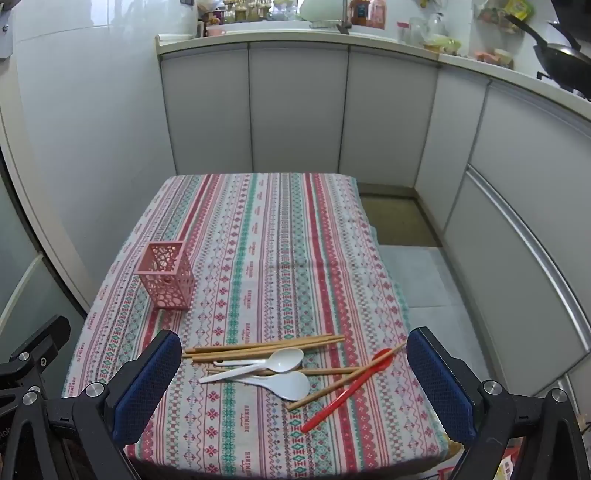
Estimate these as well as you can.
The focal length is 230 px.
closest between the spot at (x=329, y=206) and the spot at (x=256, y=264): the spot at (x=256, y=264)
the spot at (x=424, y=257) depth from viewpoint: 103.4 cm
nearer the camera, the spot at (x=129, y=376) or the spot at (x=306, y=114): the spot at (x=129, y=376)
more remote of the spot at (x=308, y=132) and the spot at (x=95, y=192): the spot at (x=308, y=132)
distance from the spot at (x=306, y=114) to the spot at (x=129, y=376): 121.3 cm
